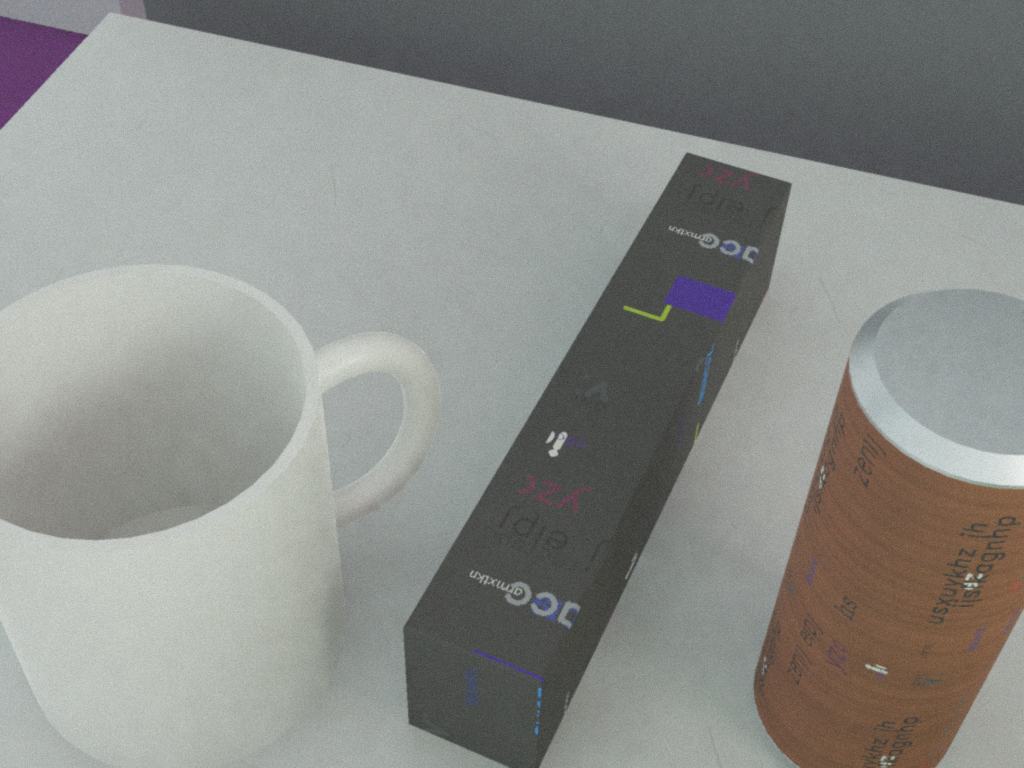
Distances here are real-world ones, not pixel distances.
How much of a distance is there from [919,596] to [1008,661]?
114mm

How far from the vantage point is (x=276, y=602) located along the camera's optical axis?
1.067 feet

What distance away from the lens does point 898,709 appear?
32.2cm

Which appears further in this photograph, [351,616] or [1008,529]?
[351,616]

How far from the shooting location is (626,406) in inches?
14.98

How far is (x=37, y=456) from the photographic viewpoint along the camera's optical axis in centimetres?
36.1

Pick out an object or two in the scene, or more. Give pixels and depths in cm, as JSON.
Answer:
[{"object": "mug", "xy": [163, 448], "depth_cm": 38.9}]

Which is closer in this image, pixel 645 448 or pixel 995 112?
pixel 645 448

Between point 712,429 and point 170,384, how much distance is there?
16.9 centimetres

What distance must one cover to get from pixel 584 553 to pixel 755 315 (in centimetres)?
15.5

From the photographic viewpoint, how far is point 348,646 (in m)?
0.383

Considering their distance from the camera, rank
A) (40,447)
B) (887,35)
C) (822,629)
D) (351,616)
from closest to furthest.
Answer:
(822,629) → (40,447) → (351,616) → (887,35)

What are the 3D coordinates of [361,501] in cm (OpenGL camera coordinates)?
(-4.1, -3.2, -38.3)

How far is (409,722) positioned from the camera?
36.6 cm

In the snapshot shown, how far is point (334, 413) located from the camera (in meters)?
0.440

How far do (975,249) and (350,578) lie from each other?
0.845ft

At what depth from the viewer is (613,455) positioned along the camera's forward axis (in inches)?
14.52

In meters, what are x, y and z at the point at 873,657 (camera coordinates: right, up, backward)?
(0.081, -0.061, -0.310)
